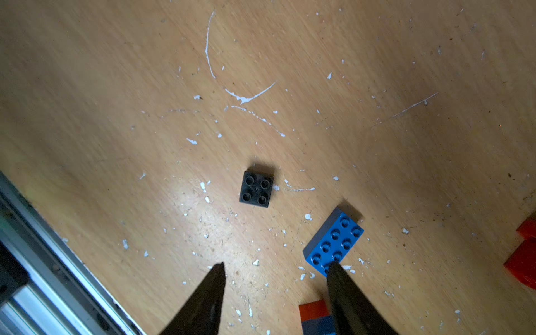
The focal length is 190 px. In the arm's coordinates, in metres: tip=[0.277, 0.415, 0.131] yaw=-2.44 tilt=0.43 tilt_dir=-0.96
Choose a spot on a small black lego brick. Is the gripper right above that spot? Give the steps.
Small black lego brick: at (257, 183)
Spot straight below the gripper: (268, 209)
Offset right in the image ≈ -0.011 m
Offset up in the image ≈ 0.030 m
Image right, in the arm's axes = (cos(yaw), sin(yaw)) = (cos(-2.44), sin(-2.44)) = (-0.764, -0.645)
Image up, in the arm's axes = (-sin(yaw), cos(yaw)) = (0.645, -0.764)
Move = offset right × image right + offset up × image up = -0.011 × (-0.764, -0.645) + 0.030 × (0.645, -0.764) = (0.028, -0.016) m
Goal = tip + move = (0.277, 0.415) + (0.028, -0.016) = (0.305, 0.399) m
Distance to move = √(0.028² + (-0.016)²) = 0.032 m
Lined up (within 0.02 m)? 0.032 ≥ 0.02, so no
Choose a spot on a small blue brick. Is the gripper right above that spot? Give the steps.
Small blue brick: at (339, 233)
Spot straight below the gripper: (268, 209)
Offset right in the image ≈ 0.075 m
Offset up in the image ≈ -0.018 m
Image right, in the arm's axes = (cos(yaw), sin(yaw)) = (cos(-2.44), sin(-2.44)) = (-0.764, -0.645)
Image up, in the arm's axes = (-sin(yaw), cos(yaw)) = (0.645, -0.764)
Move = offset right × image right + offset up × image up = 0.075 × (-0.764, -0.645) + (-0.018) × (0.645, -0.764) = (-0.069, -0.035) m
Goal = tip + move = (0.277, 0.415) + (-0.069, -0.035) = (0.208, 0.380) m
Distance to move = √((-0.069)² + (-0.035)²) = 0.077 m
Lined up (within 0.02 m)? 0.077 ≥ 0.02, so no
